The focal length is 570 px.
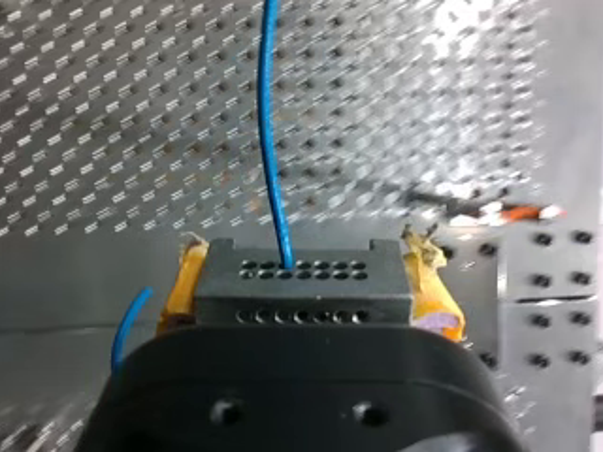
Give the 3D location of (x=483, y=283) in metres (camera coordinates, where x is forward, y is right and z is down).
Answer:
(0.426, 0.137, 0.043)

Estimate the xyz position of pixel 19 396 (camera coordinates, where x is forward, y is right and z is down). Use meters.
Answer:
(0.424, -0.210, 0.127)

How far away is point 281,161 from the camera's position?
418mm

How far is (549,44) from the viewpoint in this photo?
418 mm

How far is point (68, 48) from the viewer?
405 millimetres

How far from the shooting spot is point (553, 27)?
0.417 metres

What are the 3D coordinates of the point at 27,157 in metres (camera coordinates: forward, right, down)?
(0.411, -0.196, -0.049)

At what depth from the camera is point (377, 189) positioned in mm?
423

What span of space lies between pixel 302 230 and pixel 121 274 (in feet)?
0.452

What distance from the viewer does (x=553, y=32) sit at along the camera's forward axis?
41.8cm

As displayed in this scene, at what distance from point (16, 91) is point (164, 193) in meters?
0.124

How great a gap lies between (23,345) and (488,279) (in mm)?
351

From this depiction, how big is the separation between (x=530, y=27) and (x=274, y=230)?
0.237 m

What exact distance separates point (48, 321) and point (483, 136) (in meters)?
0.350

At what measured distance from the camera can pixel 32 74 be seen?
0.406m

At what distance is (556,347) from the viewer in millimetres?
437

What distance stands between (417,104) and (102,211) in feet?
0.798

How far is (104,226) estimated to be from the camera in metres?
0.418
